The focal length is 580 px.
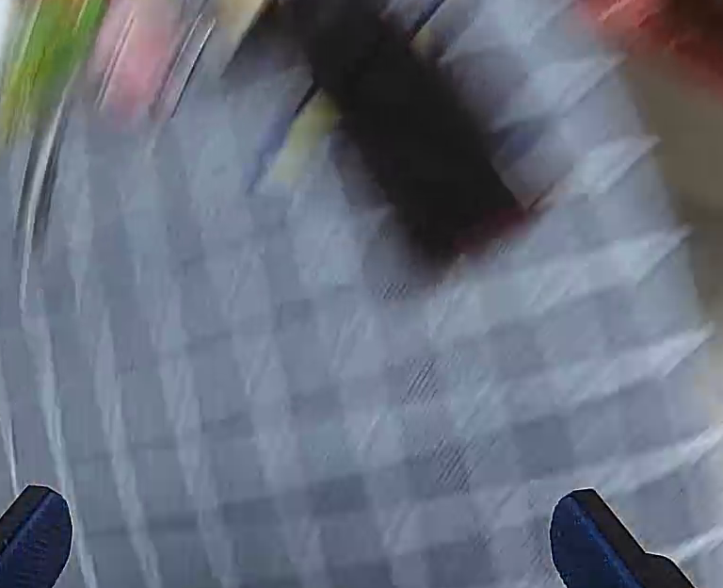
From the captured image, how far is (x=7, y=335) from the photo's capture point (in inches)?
12.47

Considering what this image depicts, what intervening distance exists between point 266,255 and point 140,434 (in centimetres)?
11.6

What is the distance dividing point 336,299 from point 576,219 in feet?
0.393

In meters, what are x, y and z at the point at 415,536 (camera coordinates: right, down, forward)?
(0.026, 0.110, 0.250)

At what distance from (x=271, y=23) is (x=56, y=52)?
16.2 cm

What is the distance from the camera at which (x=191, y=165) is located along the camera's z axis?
0.306 metres

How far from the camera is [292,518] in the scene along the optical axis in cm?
26.4

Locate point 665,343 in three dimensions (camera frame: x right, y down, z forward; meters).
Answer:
(0.138, 0.021, 0.239)

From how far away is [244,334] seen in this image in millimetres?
286

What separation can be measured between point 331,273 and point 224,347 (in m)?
0.065

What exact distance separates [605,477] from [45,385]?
30.4 cm

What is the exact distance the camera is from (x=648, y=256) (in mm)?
247

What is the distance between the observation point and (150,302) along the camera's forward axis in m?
0.299

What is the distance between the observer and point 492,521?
0.798 ft

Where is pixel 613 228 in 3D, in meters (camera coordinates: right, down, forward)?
(0.117, -0.031, 0.252)

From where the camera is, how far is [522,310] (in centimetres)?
25.7

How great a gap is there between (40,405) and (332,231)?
0.200 meters

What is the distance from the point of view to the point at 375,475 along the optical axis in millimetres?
260
